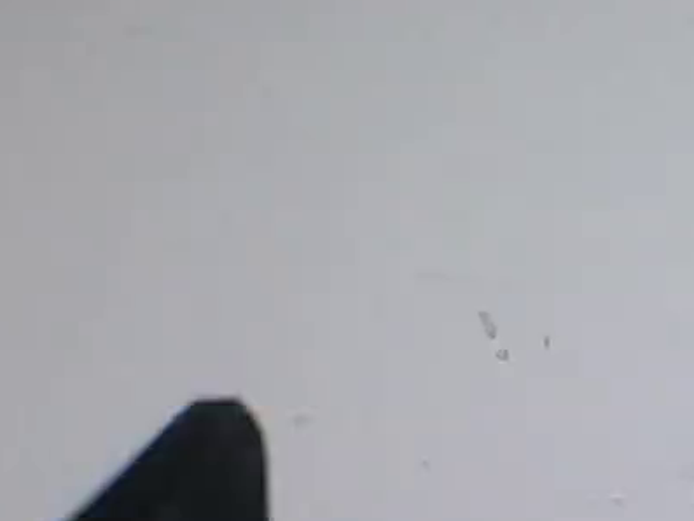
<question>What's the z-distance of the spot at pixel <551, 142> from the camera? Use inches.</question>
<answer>The depth is 19 inches.</answer>
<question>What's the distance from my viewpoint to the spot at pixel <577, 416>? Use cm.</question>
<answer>About 39 centimeters from the camera.</answer>
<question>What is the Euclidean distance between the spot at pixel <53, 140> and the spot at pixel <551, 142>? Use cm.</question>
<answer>About 16 centimeters apart.</answer>
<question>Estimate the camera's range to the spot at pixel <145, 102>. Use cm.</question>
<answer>52 centimeters.</answer>
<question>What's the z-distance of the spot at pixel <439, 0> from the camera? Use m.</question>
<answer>It's roughly 0.56 meters from the lens.</answer>
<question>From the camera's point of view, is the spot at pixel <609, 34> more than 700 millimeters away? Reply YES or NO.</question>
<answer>NO</answer>
